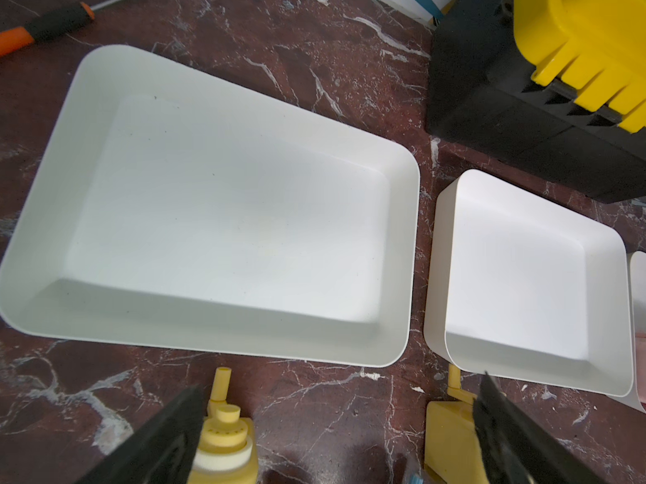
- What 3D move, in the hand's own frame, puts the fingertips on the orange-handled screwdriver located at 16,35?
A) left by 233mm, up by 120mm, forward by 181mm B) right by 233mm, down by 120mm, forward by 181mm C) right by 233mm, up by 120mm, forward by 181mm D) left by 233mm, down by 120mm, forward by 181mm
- A
